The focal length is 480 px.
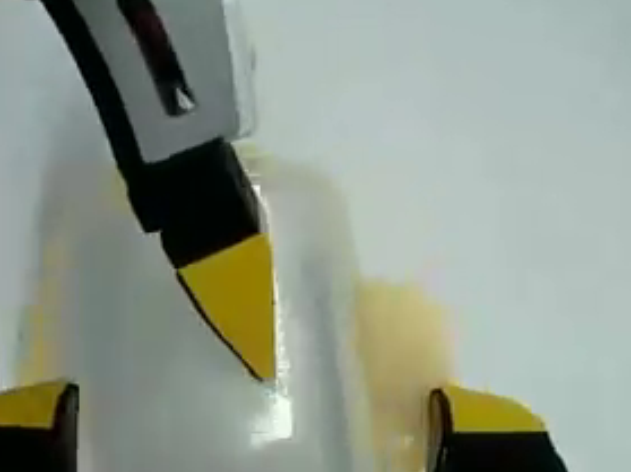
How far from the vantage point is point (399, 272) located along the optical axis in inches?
9.47

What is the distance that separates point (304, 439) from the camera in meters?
0.200

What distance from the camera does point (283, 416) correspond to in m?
0.204

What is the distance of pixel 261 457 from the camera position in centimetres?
19.5

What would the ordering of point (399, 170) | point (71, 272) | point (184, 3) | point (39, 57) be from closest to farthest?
1. point (184, 3)
2. point (71, 272)
3. point (399, 170)
4. point (39, 57)

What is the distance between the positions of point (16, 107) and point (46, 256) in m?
0.124

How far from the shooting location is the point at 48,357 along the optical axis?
0.667ft

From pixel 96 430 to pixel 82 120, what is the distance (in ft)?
0.621

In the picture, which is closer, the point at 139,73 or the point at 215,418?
the point at 139,73

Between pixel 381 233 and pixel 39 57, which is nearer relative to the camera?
pixel 381 233

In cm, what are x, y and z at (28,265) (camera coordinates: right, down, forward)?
(-15.2, 2.1, 22.3)

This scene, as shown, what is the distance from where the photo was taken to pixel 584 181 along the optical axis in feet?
0.903

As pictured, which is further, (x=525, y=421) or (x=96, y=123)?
(x=96, y=123)

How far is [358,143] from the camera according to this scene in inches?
10.87

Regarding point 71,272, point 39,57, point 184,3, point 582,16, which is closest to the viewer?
point 184,3

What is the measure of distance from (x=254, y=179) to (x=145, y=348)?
0.108 metres

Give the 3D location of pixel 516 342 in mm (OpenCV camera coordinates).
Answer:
(103, 57, 226)

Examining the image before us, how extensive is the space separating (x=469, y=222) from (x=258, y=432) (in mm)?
154

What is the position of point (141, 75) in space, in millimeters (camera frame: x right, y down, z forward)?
(-34, -31, 85)

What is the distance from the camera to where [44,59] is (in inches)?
11.59

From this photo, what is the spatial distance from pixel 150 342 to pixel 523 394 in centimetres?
18.3

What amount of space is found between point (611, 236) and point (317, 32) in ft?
0.805

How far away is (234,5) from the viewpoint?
13.01 inches
